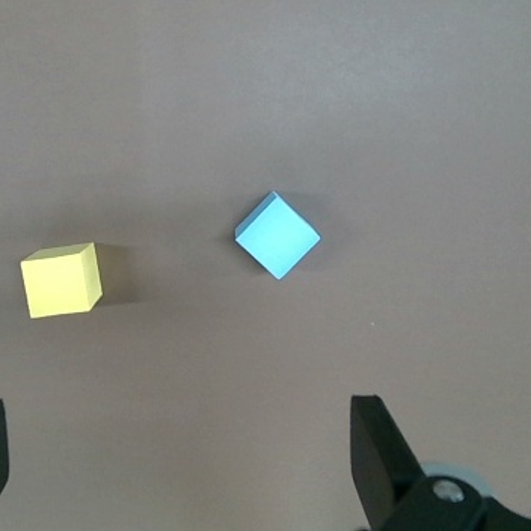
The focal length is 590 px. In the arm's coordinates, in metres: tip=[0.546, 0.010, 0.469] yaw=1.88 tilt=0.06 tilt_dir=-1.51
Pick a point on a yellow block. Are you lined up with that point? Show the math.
Yellow block: pixel (61, 276)
Going straight down, the gripper lands at: (228, 206)
Error right in the image: about -0.168 m
Error up in the image: about -0.063 m
Image right, in the arm's axes = (cos(yaw), sin(yaw)) = (cos(1.88), sin(1.88)) = (-0.304, 0.953)
Image up, in the arm's axes = (-sin(yaw), cos(yaw)) = (-0.953, -0.304)
Move = error right * image right + error up * image up = -0.168 * (-0.304, 0.953) + (-0.063) * (-0.953, -0.304) = (0.111, -0.141) m
Goal = tip + move = (0.546, 0.010) + (0.111, -0.141) = (0.657, -0.131) m
Distance to move = sqrt(0.111^2 + (-0.141)^2) = 0.179 m
Lined up (within 0.02 m)? 0.179 >= 0.02, so no
